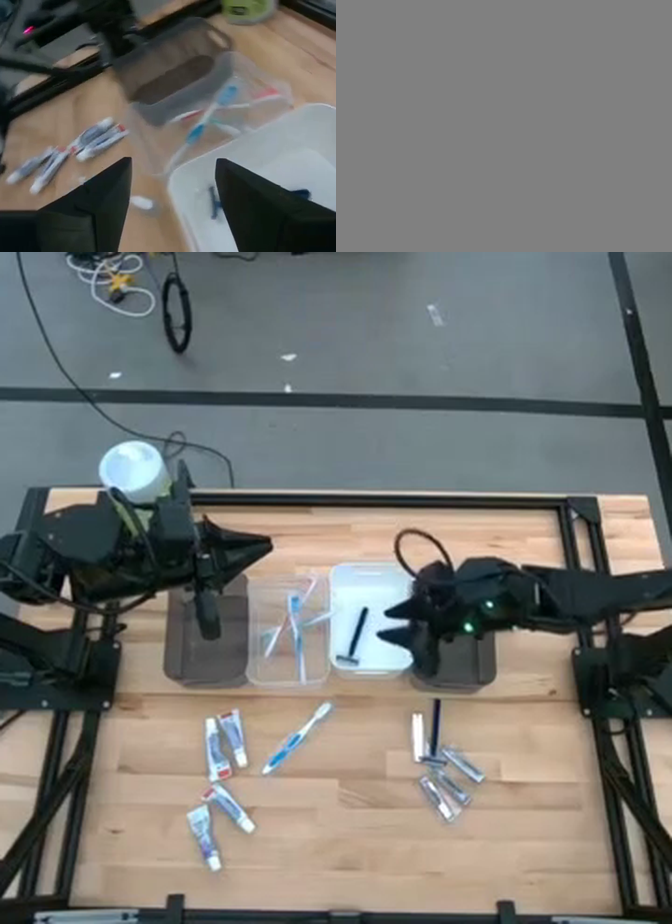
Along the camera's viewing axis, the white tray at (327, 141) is 25.6 cm out.
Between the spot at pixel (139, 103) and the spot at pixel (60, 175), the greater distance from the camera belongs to the spot at pixel (60, 175).
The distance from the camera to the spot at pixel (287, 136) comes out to 27.1 cm.
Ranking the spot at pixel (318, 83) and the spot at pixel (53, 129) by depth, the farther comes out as the spot at pixel (53, 129).
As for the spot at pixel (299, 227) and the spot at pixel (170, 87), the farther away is the spot at pixel (170, 87).
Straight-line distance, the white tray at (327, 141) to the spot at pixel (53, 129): 48.0 cm.
